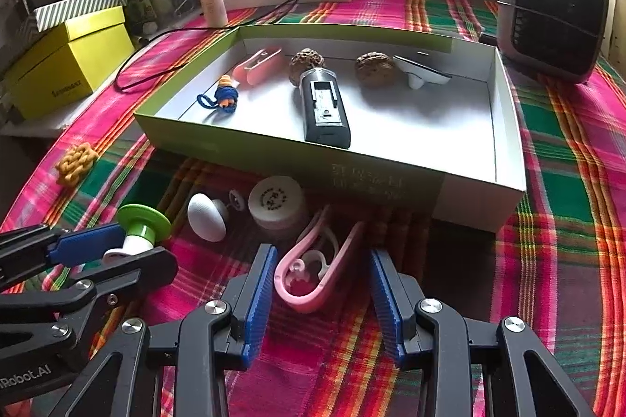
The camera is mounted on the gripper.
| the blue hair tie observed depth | 20.5 centimetres |
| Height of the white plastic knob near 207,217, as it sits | 2.4 centimetres |
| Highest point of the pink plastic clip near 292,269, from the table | 1.6 centimetres |
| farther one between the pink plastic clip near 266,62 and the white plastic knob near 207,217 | the pink plastic clip |
